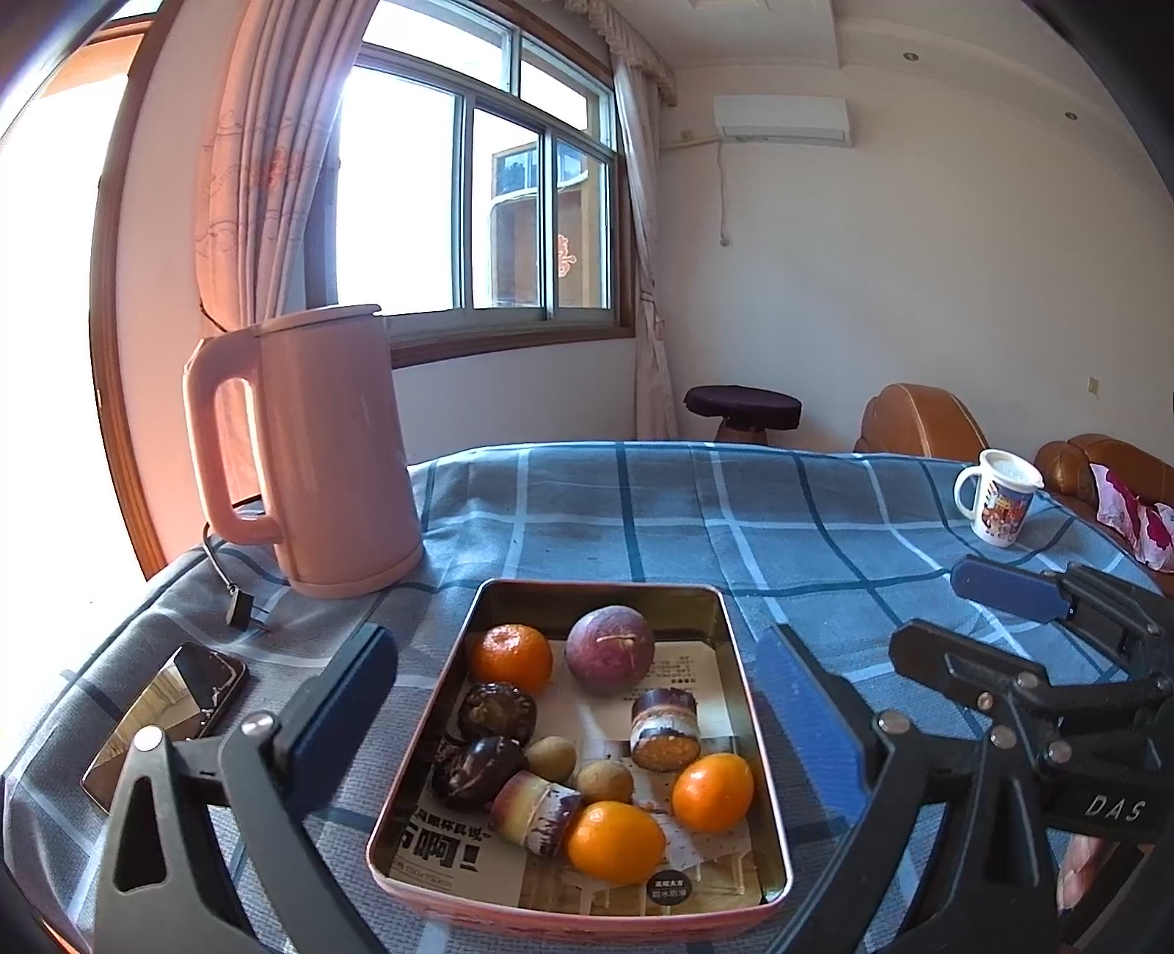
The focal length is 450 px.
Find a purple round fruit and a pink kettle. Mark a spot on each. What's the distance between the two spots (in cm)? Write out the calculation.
Purple round fruit: at (609, 643), depth ≈ 22.5 cm
Pink kettle: at (340, 521), depth ≈ 32.1 cm
Gap in the image plane ≈ 21.1 cm
Depth gap = 32.1 - 22.5 = 9.6 cm
Distance = sqrt(gap in the image plane^2 + depth gap^2) = sqrt(21.1^2 + 9.6^2) = 23.2 cm
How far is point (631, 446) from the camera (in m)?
0.493
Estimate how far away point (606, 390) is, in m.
2.251
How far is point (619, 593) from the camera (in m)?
0.274
